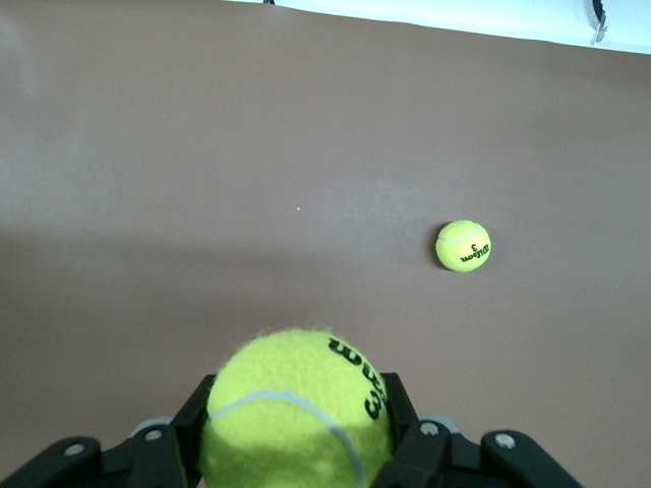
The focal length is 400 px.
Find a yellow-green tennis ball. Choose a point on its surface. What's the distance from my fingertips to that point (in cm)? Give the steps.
Where the fingertips would meet: pixel (302, 388), depth ≈ 16.4 cm
Yellow-green tennis ball: pixel (464, 241), depth ≈ 49.7 cm
Forward = object depth − fingertip depth = 49.7 − 16.4 = 33.3 cm
Right of the fingertips ≈ 18.3 cm
Down from the fingertips ≈ -6.5 cm
Distance = √(forward² + right² + down²) = √(33.3² + 18.3² + (-6.5)²) = 38.5 cm
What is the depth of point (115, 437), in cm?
55.0
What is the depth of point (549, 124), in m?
0.550
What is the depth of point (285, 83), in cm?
54.5
